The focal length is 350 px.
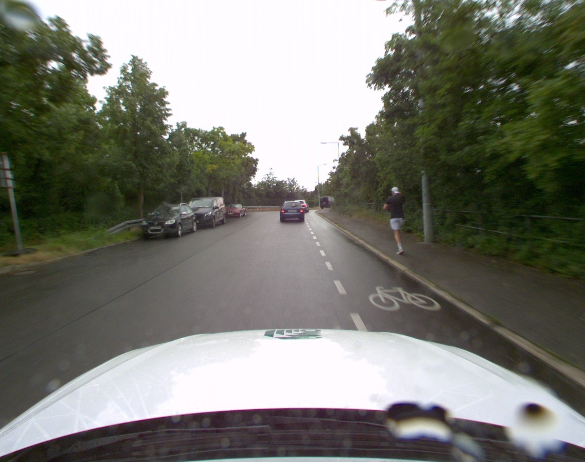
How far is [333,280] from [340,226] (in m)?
11.7

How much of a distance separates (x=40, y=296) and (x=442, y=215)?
11.5 meters

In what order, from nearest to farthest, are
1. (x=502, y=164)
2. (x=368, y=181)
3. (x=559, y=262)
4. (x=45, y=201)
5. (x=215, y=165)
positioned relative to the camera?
(x=559, y=262) < (x=502, y=164) < (x=45, y=201) < (x=368, y=181) < (x=215, y=165)

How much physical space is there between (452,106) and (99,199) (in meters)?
19.6

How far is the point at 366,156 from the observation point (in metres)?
21.4

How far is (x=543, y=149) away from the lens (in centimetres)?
564

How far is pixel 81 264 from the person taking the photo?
9.31 m

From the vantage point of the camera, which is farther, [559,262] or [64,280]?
[64,280]

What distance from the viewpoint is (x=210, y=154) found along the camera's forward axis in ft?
97.4

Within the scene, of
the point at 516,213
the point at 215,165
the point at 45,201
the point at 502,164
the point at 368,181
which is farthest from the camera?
the point at 215,165

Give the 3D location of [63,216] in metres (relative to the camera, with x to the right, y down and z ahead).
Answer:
(-11.57, -0.76, 17.31)

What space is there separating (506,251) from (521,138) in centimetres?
363

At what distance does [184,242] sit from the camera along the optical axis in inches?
544

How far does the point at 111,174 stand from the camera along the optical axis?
1666cm

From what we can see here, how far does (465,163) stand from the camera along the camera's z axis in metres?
8.05

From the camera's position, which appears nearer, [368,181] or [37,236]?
[37,236]

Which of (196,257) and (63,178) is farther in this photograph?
(63,178)

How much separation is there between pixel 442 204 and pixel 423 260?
4.43 metres

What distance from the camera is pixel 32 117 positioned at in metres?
10.7

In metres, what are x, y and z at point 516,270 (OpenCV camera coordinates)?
(4.38, 0.74, 6.95)

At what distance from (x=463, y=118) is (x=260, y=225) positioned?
14.3 meters

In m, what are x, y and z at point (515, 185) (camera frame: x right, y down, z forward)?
(4.79, -0.98, 7.43)

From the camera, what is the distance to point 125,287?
653cm
